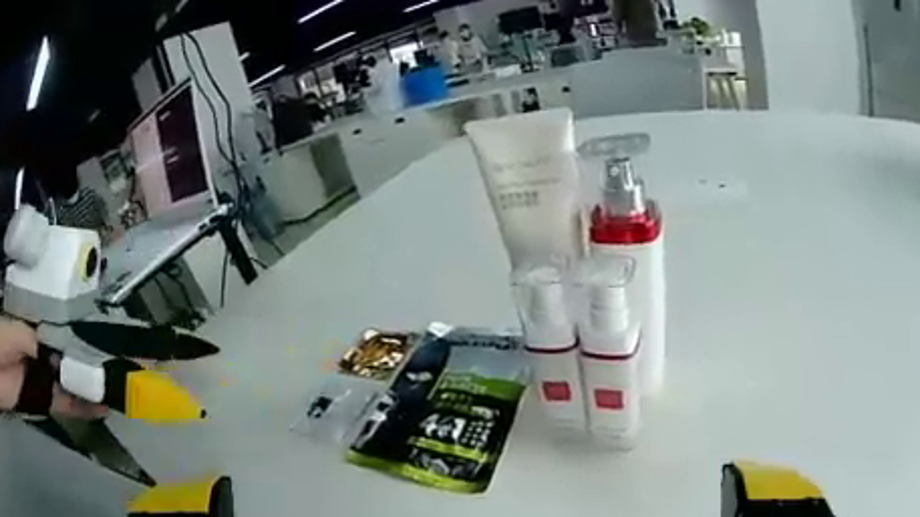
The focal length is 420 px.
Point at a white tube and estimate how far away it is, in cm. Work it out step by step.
Location: (526, 153)
Edges: (489, 195), (577, 181)
Span in pixels = sqrt((577 - 489)^2 + (195 - 181)^2) = 89 px
Actual span ≈ 5.0 cm
Depth = focal length * actual span / span in pixels = 420 * 5.0 / 89 = 23.6 cm
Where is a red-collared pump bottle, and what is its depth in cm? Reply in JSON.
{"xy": [625, 214], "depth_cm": 20.6}
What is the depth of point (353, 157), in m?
3.033
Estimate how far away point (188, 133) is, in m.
0.560
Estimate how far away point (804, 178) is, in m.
0.472
